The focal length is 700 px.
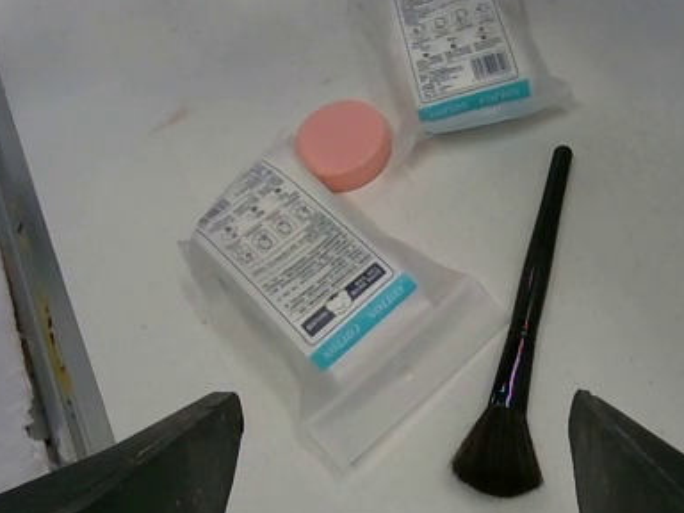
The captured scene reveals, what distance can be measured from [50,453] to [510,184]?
29.1 centimetres

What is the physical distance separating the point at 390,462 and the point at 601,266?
0.143 m

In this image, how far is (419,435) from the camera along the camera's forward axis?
32.6cm

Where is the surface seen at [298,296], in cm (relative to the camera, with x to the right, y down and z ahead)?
(-2.0, 2.0, 33.7)

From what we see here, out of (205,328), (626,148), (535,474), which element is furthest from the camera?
(205,328)

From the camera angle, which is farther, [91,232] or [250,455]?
[91,232]

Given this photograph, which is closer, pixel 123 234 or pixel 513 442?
pixel 513 442

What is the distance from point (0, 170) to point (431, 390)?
364 mm

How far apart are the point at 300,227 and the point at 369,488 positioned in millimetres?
134

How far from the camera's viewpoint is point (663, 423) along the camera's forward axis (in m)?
0.291

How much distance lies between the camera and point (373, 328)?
0.330m

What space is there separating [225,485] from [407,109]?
0.292 meters

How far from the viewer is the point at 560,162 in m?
0.369

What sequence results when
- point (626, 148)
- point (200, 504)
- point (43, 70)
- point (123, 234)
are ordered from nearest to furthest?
1. point (200, 504)
2. point (626, 148)
3. point (123, 234)
4. point (43, 70)

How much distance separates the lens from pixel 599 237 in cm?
34.9

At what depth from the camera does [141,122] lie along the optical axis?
1.654ft

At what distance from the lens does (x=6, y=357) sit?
432mm

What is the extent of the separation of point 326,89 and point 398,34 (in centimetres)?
7.1

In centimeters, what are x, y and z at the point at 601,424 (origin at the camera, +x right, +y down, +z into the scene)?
(4.6, 3.0, 11.8)

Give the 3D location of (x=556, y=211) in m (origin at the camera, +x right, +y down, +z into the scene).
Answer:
(0.112, -0.024, 0.357)

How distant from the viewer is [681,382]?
11.73 inches

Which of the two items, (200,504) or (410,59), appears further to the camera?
(410,59)

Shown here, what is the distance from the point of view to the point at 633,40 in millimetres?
408
